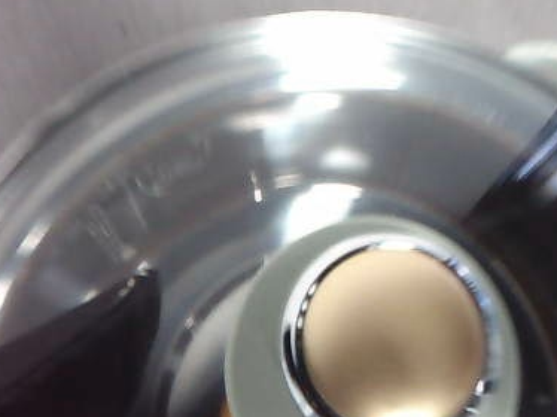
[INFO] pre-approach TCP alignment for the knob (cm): 0.4 right, 1.9 down
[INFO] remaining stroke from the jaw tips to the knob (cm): 0.6
